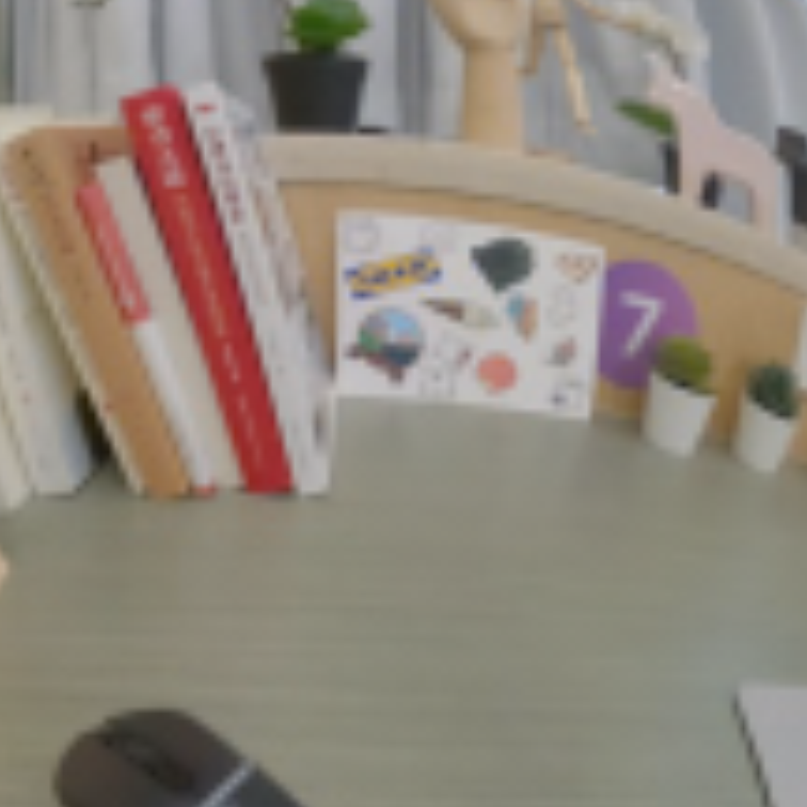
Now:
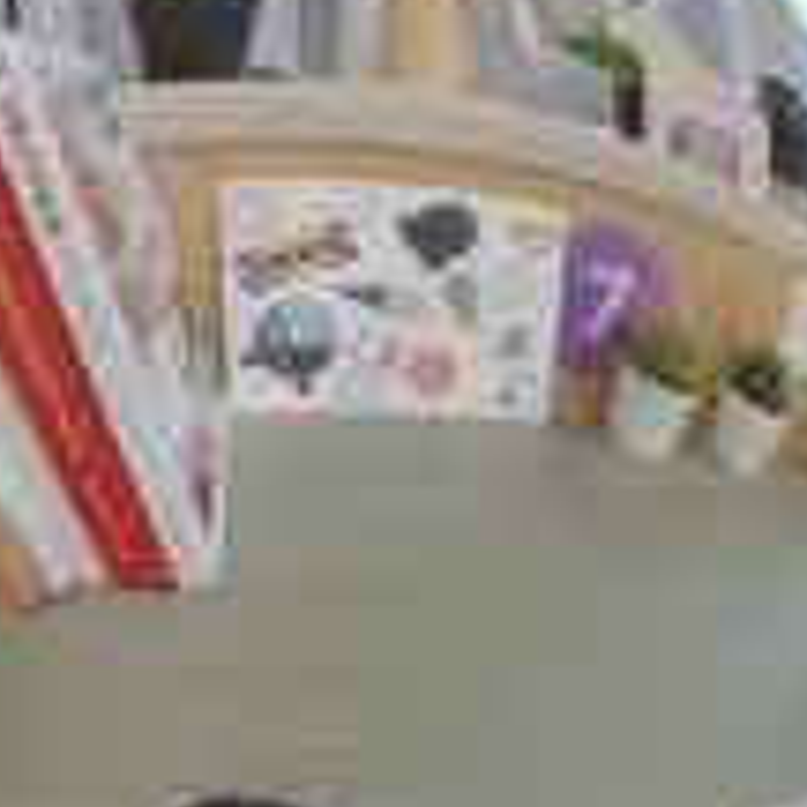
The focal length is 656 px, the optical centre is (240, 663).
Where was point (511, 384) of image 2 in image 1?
[561, 387]
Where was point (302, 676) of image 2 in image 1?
[385, 553]
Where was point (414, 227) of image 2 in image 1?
[484, 256]
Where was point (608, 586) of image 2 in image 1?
[629, 527]
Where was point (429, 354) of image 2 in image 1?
[495, 359]
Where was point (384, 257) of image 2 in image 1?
[460, 279]
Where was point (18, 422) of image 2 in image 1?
[193, 349]
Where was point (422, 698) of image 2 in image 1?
[475, 574]
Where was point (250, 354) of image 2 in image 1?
[354, 349]
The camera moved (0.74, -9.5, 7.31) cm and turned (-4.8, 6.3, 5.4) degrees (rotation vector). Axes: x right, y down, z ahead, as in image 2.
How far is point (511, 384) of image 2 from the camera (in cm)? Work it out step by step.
Same point in image 1: (561, 387)
Lens distortion: too large to triangulate
Estimated depth ≈ 36.3 cm
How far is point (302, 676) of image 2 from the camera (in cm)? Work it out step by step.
Same point in image 1: (385, 553)
Lens distortion: small
Corrected for the turn = (385, 553) rotated by (4.8, -6.3, -5.4) degrees = (299, 488)
Shift in y = 488 − 676 = -188 px
Pixels from centre = 488 − 663 = -175 px
Depth = (focal length × move down − pixels from centre × move ahead) / shift = (656 × (-9.5) − (-175) × 7.31) / (-188) = (-6232 − (-1279.25)) / (-188) = -4952.75 / (-188) = 26.3 cm
